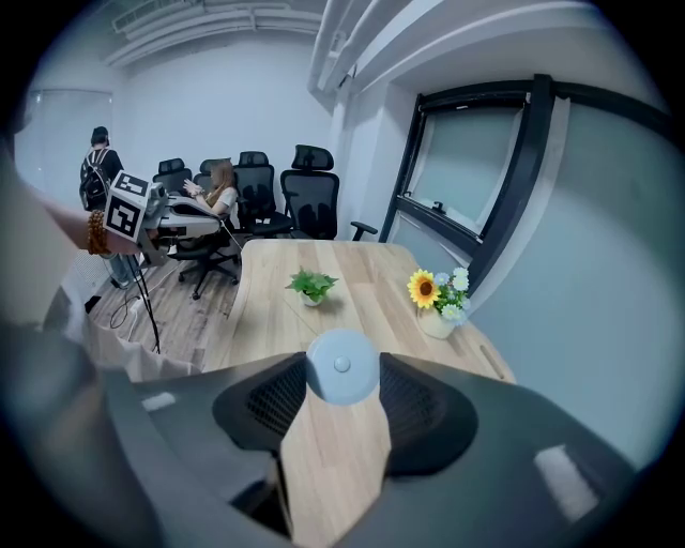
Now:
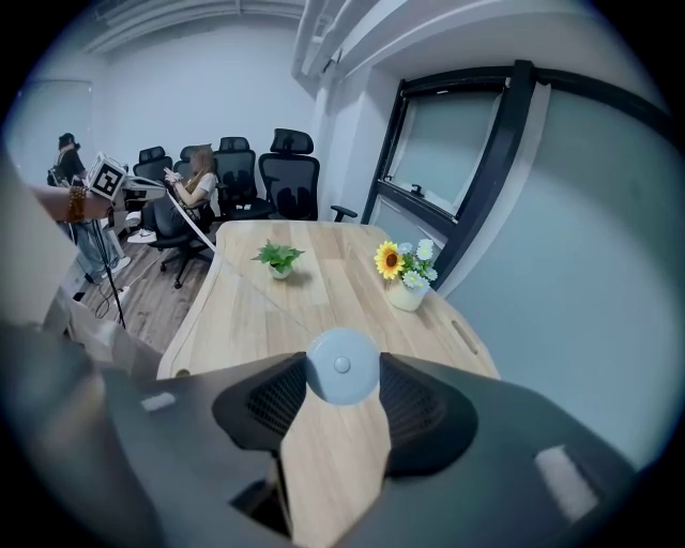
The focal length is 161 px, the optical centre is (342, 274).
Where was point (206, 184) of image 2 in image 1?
[226, 198]
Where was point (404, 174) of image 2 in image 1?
[423, 190]
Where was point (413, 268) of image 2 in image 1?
[450, 299]
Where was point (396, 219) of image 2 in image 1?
[417, 236]
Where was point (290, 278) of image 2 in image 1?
[322, 306]
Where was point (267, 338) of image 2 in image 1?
hidden
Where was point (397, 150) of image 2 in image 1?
[416, 166]
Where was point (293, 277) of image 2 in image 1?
[325, 304]
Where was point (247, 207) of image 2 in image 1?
[267, 221]
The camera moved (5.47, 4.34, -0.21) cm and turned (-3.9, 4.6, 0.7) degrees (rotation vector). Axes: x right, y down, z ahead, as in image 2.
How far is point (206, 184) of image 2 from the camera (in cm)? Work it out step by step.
In image 1: (226, 198)
Lens distortion: too large to triangulate
Depth ≈ 94.6 cm
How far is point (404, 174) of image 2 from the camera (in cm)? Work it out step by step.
In image 1: (423, 190)
Lens distortion: too large to triangulate
Depth ≈ 105.9 cm
